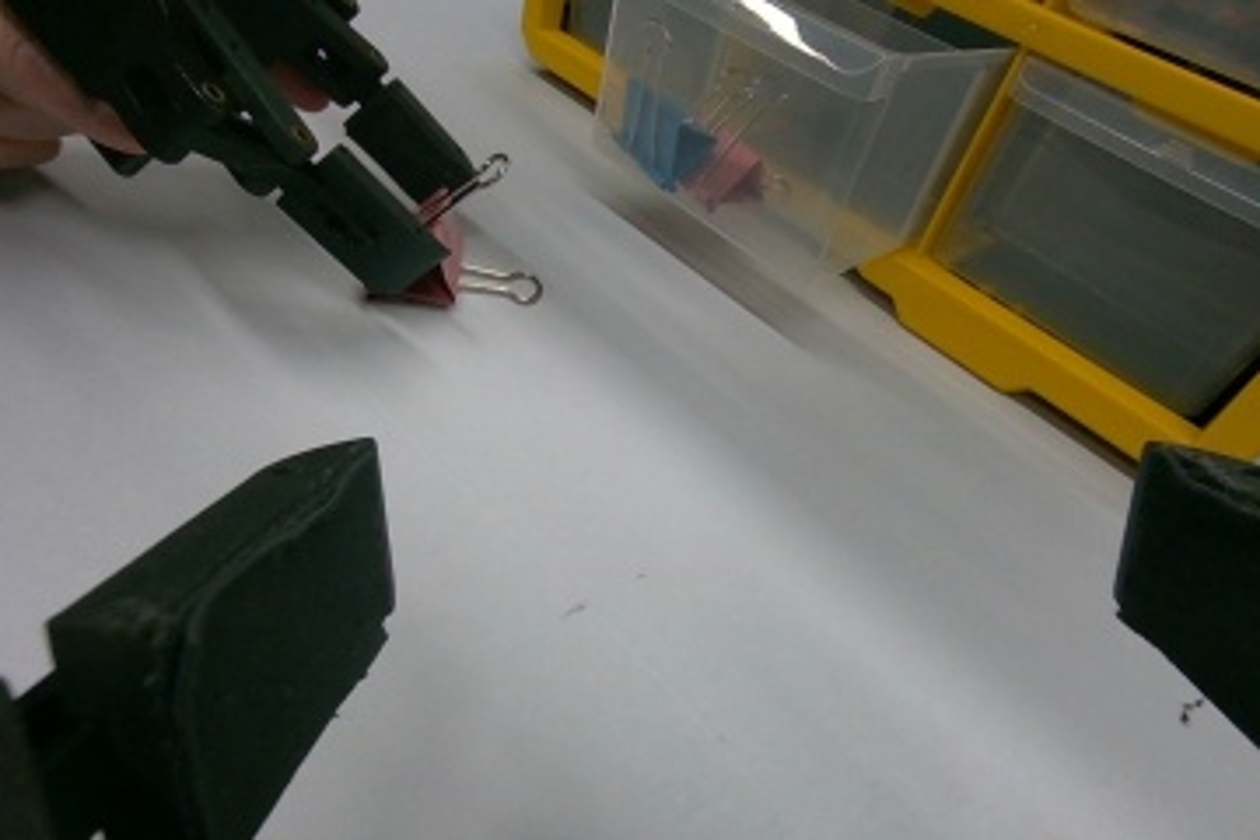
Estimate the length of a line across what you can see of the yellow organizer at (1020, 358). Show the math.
Real size ~ 11.3 cm
Edge pixels: (1047, 399), (1190, 72)
Size in the image = sqrt((1190 - 1047)**2 + (399 - 72)**2) = 357 px
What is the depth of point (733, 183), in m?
0.27
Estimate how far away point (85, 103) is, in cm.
18.9
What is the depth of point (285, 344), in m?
0.21
